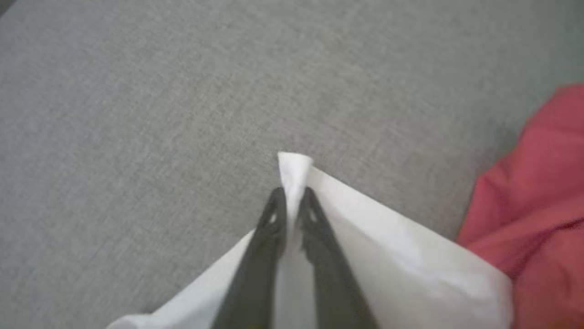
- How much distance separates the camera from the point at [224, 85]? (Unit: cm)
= 11.4
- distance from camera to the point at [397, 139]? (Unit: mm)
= 118
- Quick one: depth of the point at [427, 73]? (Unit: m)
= 0.126
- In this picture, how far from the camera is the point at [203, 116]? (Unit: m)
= 0.110
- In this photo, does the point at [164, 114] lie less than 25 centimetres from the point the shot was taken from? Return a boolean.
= True
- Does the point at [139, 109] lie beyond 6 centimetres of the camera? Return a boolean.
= True
